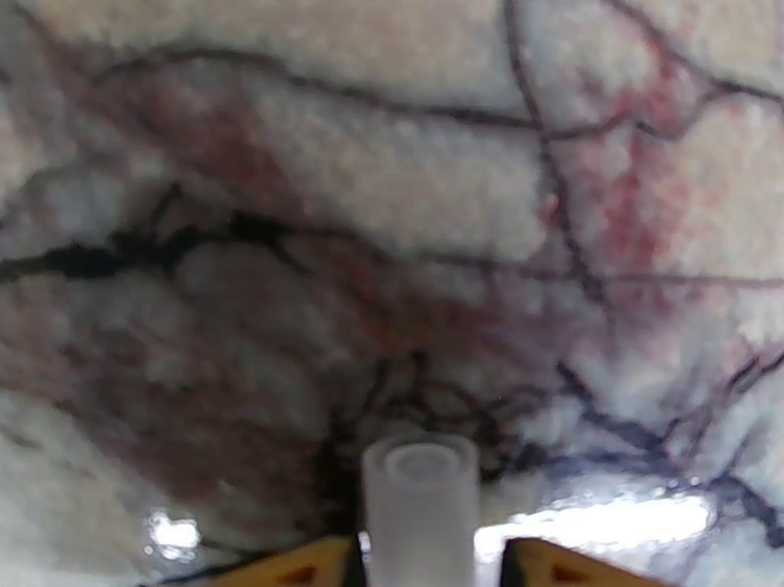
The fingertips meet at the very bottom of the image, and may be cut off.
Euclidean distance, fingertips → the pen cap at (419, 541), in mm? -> 5 mm
